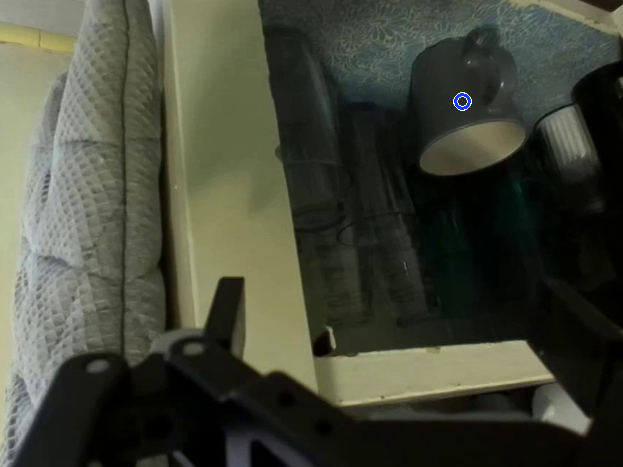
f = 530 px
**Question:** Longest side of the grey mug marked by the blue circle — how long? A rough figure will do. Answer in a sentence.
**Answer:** It's 0.13 m long.

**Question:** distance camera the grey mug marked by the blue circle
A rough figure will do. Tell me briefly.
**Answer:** Close to 0.47 m.

